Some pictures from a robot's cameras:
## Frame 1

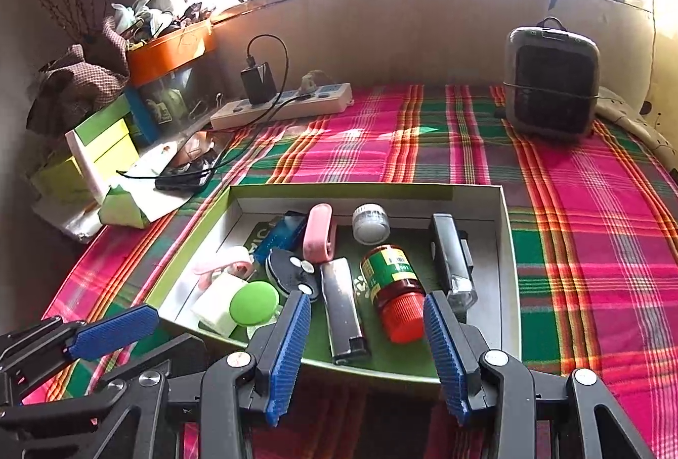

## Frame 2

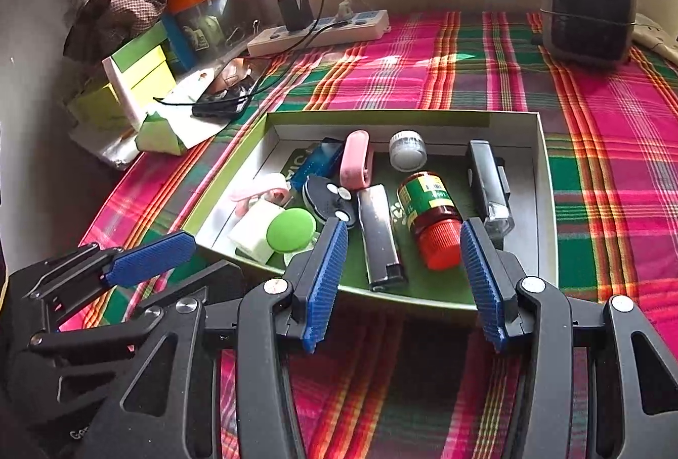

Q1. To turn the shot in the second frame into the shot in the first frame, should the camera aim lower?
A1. no

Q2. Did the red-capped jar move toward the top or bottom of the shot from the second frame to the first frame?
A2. bottom

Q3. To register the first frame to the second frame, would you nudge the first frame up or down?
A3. up

